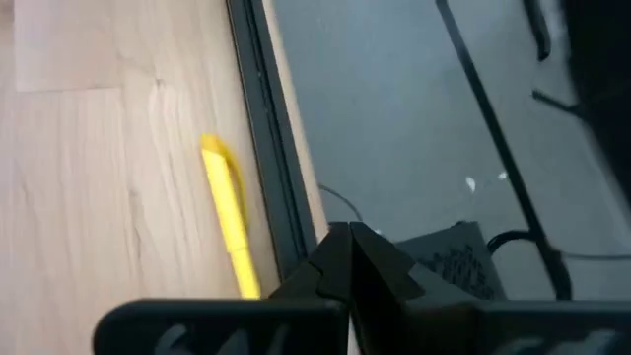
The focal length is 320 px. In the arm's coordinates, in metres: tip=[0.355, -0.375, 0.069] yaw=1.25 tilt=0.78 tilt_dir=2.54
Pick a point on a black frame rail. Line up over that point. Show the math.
Black frame rail: at (263, 148)
Going straight down, the gripper lands at: (303, 260)
Offset right in the picture ≈ -0.026 m
Offset up in the picture ≈ 0.056 m
Picture right, in the arm's axes = (cos(yaw), sin(yaw)) = (cos(1.25), sin(1.25)) = (0.315, 0.949)
Picture up, in the arm's axes = (-sin(yaw), cos(yaw)) = (-0.949, 0.315)
Move = offset right · picture right + offset up · picture up = -0.026 · (0.315, 0.949) + 0.056 · (-0.949, 0.315) = (-0.061, -0.007) m
Goal = tip + move = (0.355, -0.375) + (-0.061, -0.007) = (0.294, -0.382) m
Distance to move = √((-0.061)² + (-0.007)²) = 0.061 m
Lined up before the move (within 0.02 m)? 0.061 ≥ 0.02, so no
